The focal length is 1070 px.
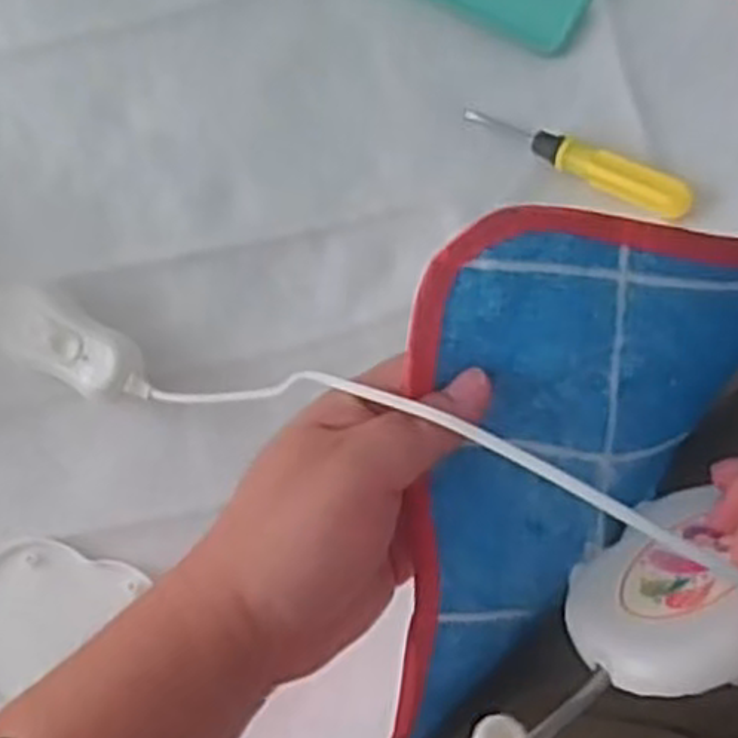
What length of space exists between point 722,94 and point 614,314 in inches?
9.27

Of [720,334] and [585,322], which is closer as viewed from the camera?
[585,322]

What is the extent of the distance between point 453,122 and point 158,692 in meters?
0.370

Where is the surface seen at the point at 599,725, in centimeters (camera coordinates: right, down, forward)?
(9.2, 14.3, 41.8)

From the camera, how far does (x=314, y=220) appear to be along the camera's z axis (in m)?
0.597

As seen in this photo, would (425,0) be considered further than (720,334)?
Yes

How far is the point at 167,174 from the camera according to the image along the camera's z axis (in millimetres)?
613

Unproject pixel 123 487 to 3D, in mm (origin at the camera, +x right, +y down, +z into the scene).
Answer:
(-130, 64, 576)

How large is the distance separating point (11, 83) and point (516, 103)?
287 millimetres

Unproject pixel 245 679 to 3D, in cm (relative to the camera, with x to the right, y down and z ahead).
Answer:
(-4.2, 10.6, 36.2)

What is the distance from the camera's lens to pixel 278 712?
51.1cm

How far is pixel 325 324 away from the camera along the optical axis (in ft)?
1.893

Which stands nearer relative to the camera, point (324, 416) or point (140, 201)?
point (324, 416)

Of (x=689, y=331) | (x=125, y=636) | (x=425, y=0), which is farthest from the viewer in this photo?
(x=425, y=0)

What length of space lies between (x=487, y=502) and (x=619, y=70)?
0.298 metres

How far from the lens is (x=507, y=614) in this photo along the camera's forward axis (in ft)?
1.312

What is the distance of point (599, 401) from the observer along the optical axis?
0.387 metres

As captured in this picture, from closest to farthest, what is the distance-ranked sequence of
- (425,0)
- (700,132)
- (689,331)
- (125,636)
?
(125,636), (689,331), (700,132), (425,0)

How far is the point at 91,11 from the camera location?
636mm

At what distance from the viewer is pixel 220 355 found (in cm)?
57.8

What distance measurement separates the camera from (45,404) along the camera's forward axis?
1.898ft

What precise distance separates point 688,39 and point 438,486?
1.060 feet

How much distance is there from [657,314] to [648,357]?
16mm
